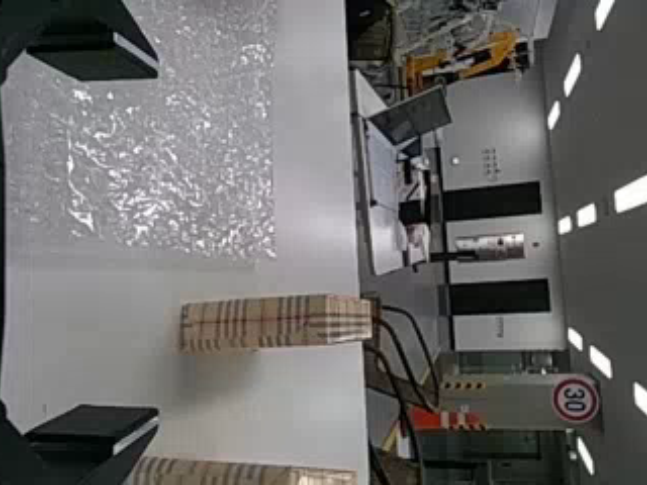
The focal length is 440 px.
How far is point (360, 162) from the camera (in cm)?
123.4
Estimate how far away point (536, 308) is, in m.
8.351
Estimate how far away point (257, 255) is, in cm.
39.0
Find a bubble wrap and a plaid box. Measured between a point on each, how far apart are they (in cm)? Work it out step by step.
Bubble wrap: at (138, 156), depth ≈ 26.0 cm
Plaid box: at (310, 318), depth ≈ 26.3 cm
Offset in the image plane ≈ 14.1 cm
Depth offset = 26.3 − 26.0 = 0.3 cm
Distance = √(offset in the image plane² + depth offset²) = √(14.1² + 0.3²) = 14.1 cm
